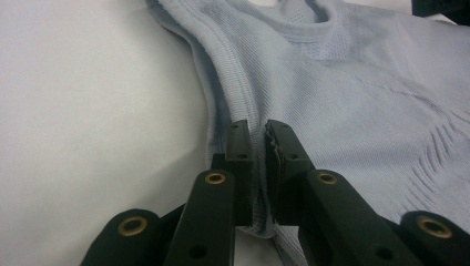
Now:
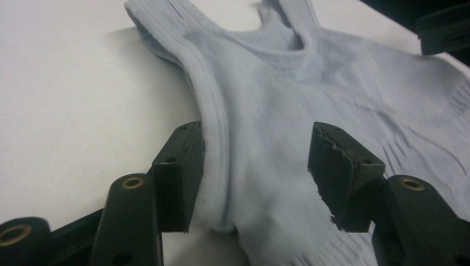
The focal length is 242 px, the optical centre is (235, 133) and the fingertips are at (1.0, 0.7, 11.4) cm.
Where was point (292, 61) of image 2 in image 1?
[315, 34]
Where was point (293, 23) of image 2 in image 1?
out of view
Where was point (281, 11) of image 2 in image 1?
out of view
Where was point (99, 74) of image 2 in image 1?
[107, 47]
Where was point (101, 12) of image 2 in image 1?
out of view
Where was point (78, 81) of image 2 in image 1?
[86, 54]
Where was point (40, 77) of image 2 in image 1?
[46, 46]
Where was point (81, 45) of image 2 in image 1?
[86, 14]
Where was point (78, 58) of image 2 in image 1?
[84, 28]
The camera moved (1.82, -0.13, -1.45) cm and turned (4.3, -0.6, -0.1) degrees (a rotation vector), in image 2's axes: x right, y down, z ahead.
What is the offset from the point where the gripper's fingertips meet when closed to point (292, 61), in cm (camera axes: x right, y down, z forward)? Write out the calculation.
Same point in image 1: (315, 34)
Lens distortion: small
With the camera's turn undone = (315, 34) rotated by (-4.3, 0.6, 0.1) degrees = (316, 54)
Parallax in x = 316 − 292 = 24 px
Pixels from centre = 316 − 235 = 81 px
Depth = (focal length × move right − pixels from centre × move ahead) / parallax = (242 × 1.82 − 81 × (-1.45)) / 24 = (440.44 − (-117.45)) / 24 = 557.89 / 24 = 23.2 cm
Right of the camera = (x − centre x) × depth / focal length = (292 − 235) × 23.2 / 242 = 5.5 cm
Down from the camera = (y − centre y) × depth / focal length = (61 − 133) × 23.2 / 242 = -6.9 cm
From the fingertips = (right, down, depth) − fingertips = (5.5, -6.9, 23.2) − (1.0, 0.7, 11.4) = (4.5, -7.6, 11.8) cm
If I closed now, would that point be between the fingertips? no
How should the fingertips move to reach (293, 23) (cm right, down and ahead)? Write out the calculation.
Same point in image 1: out of view, so can't triangulate
Depth by eye ≈ 26.6 cm
Right of the camera = (x − centre x) × depth / focal length = (293 − 235) × 26.6 / 242 = 6.4 cm
Down from the camera = (y − centre y) × depth / focal length = (23 − 133) × 26.6 / 242 = -12.1 cm
From the fingertips = (right, down, depth) − fingertips = (6.4, -12.1, 26.6) − (1.0, 0.7, 11.4) = (5.4, -12.8, 15.2) cm
If I closed now, would that point be between the fingertips? no
